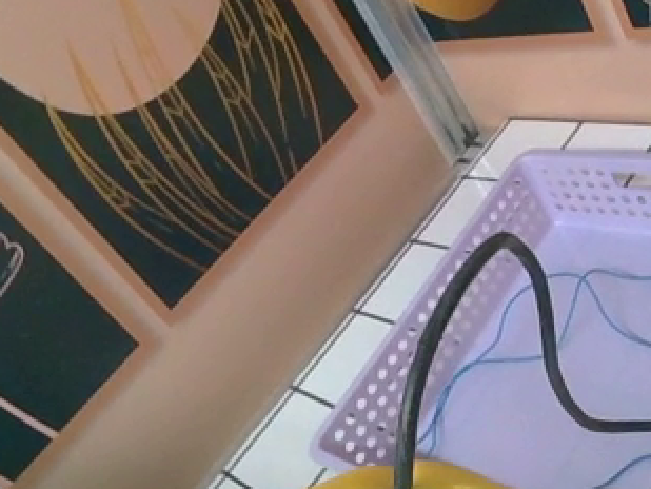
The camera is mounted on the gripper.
### Compared with the surface at 20,76, is the surface at 451,26 closer to the camera? True or false?
False

### Say the depth of the surface at 633,17. Reply in plain English.
The camera is 73.0 cm from the surface at 633,17.

### When you look at this picture and think about how far things are from the camera, which would you say is nearer, the surface at 137,150 or the surface at 481,70? Reply in plain English.
The nearer one is the surface at 137,150.

### Give the depth of the surface at 228,412 relative to the camera. Reply in plain English.
86.6 cm, roughly.

### Let me know the depth of the surface at 609,28. Reply in plain English.
Estimated at 75.7 cm.

### How far is it from the surface at 633,17 over to the surface at 481,70? Reply in plain English.
Looks like 21.8 cm.

